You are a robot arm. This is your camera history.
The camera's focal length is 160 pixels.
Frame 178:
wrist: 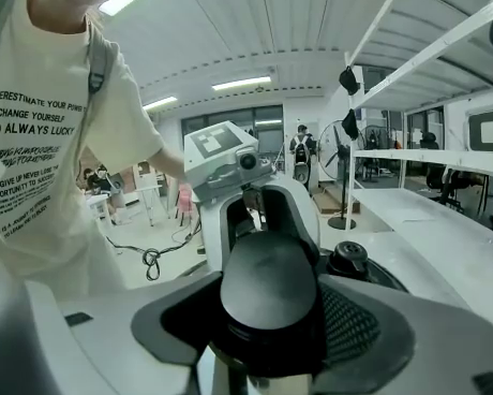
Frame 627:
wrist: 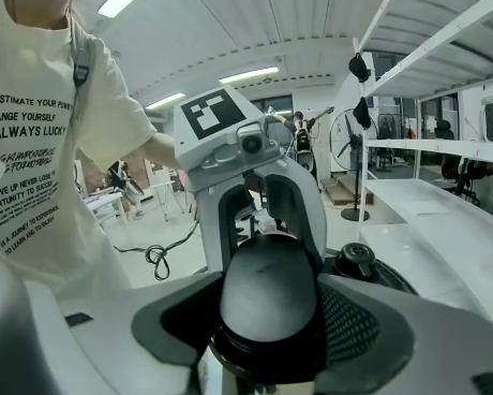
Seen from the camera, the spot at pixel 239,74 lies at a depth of 2.79 m.
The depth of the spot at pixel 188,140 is 0.15 m.
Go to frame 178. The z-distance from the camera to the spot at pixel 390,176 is 3.55 m.
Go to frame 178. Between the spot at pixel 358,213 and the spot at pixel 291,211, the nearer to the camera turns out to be the spot at pixel 291,211.
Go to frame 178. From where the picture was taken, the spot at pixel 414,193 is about 0.99 m away.
